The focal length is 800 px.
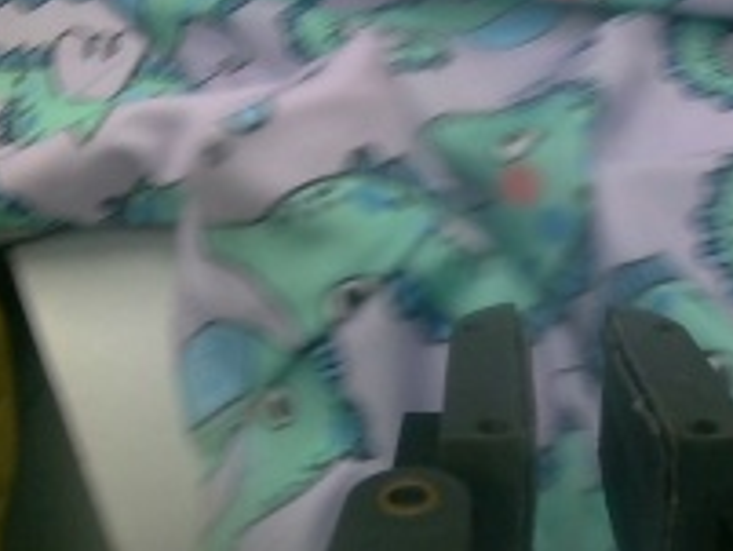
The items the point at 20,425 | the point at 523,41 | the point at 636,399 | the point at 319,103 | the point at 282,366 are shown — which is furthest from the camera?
the point at 20,425

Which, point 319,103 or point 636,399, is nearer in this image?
point 636,399

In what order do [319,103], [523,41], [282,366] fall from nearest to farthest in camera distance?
[282,366]
[319,103]
[523,41]

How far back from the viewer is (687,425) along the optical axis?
0.074 metres

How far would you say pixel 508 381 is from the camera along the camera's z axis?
3.39 inches

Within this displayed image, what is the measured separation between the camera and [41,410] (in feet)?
0.841

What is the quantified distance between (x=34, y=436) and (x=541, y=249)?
17.6cm

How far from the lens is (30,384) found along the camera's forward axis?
10.37 inches

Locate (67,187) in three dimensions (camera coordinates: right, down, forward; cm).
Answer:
(-6.0, -1.8, 17.5)

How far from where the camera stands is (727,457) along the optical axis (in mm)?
71

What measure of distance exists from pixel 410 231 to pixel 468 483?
7.0 centimetres

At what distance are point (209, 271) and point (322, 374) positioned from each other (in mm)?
30

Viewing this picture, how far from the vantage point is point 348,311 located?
0.130m

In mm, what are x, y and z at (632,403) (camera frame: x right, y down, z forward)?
(29, 14, 82)

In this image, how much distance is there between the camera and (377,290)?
0.435 ft

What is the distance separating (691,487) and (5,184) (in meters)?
0.151

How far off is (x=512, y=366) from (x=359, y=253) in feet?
0.175

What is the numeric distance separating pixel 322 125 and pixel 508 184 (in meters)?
0.038

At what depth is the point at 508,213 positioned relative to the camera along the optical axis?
0.495 feet

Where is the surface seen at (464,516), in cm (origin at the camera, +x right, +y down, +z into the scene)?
(0.9, 2.1, 6.7)

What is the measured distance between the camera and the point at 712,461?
0.233ft
